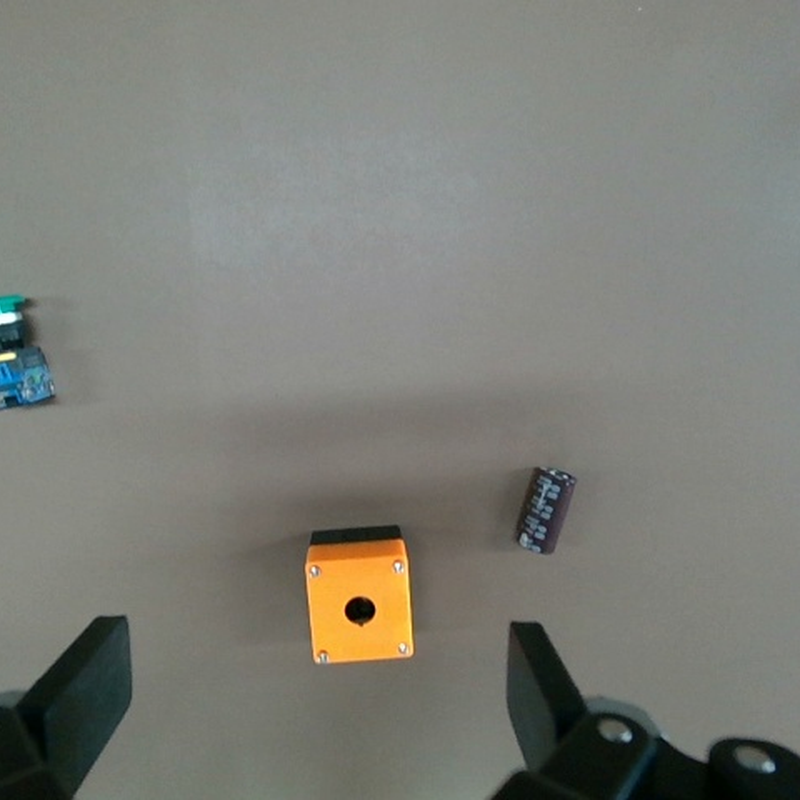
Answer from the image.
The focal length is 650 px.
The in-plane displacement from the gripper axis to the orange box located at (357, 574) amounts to 0.6 centimeters to the right and 9.5 centimeters down.
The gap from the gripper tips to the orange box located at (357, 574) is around 29.9 centimeters.
